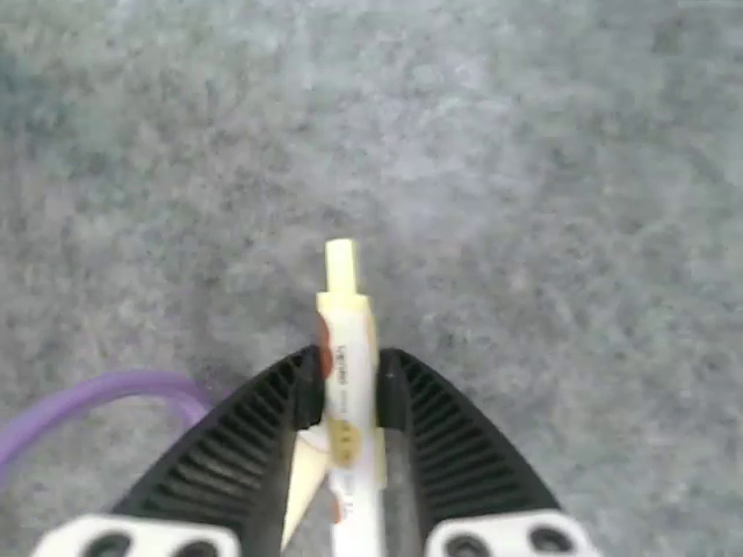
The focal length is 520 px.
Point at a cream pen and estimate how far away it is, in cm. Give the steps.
Location: (350, 353)
Edge pixels: (325, 400), (375, 397)
Size in pixels = sqrt((375 - 325)^2 + (400 - 397)^2) = 50 px
Physical size ≈ 1.1 cm
Depth = focal length * physical size / size in pixels = 520 * 1.1 / 50 = 11.4 cm
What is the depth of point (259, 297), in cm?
12.3
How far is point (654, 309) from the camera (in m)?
0.12
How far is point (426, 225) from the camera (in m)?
0.12
